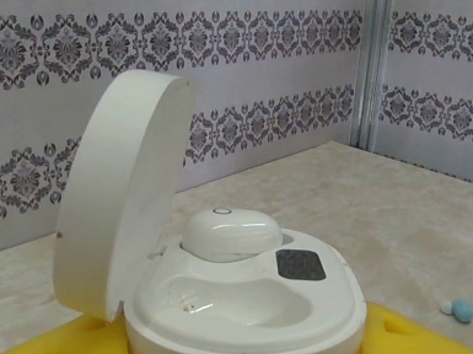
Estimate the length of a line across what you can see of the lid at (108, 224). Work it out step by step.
Real span ≈ 3.5 cm
Endpoints: (83, 311), (155, 72)
Span in pixels = sqrt((155 - 83)^2 + (311 - 72)^2) = 250 px
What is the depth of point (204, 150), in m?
0.683
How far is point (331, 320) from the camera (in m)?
0.070
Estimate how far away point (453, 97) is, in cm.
82.0
